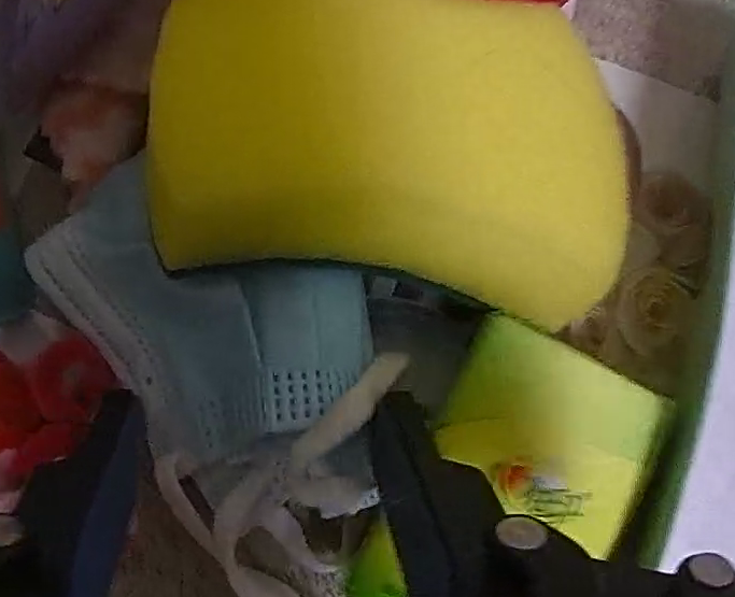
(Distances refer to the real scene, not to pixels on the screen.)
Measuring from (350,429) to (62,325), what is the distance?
0.086 meters

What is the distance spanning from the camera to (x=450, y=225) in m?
0.110

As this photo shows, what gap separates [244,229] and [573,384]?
72 millimetres

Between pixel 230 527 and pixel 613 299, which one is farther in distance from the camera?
pixel 613 299

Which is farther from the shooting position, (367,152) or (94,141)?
(94,141)

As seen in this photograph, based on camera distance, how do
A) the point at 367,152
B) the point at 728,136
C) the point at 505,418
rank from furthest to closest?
the point at 728,136 → the point at 505,418 → the point at 367,152

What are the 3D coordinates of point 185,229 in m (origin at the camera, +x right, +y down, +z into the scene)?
(-0.031, -0.012, 0.110)

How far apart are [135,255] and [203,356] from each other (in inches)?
1.05

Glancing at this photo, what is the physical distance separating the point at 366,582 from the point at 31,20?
158 millimetres

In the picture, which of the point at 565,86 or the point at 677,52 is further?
the point at 677,52

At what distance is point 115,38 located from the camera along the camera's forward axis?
14.4 cm

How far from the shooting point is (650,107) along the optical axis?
0.171 metres

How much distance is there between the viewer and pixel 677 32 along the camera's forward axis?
17.7 centimetres

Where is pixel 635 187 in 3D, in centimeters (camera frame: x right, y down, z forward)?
(7.2, -2.8, 16.5)

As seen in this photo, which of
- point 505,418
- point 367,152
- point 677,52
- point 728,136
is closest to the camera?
point 367,152

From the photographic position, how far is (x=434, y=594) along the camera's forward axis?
0.082 meters

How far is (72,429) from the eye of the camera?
0.448ft

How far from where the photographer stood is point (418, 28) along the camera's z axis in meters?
0.111

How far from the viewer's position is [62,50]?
147 millimetres

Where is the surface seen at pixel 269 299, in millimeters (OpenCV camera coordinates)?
(-18, 0, 123)

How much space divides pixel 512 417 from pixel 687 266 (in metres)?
0.070

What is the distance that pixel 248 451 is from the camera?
5.00 inches
